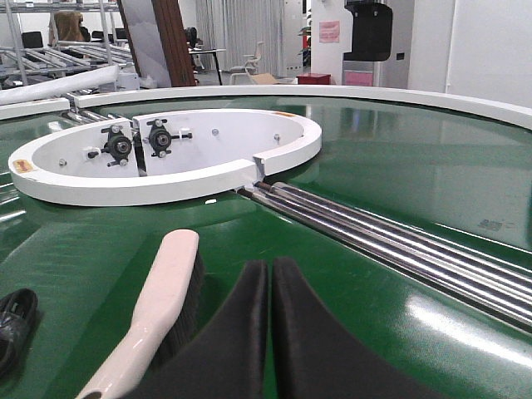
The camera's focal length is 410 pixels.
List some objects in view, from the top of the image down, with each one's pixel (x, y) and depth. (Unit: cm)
black plastic part: [118, 145], 105.0 cm
white curved panel: [210, 151], 117.8 cm
metal rod: [509, 300], 38.5 cm
beige curved plastic part: [159, 304], 26.2 cm
black plastic part: [18, 308], 35.8 cm

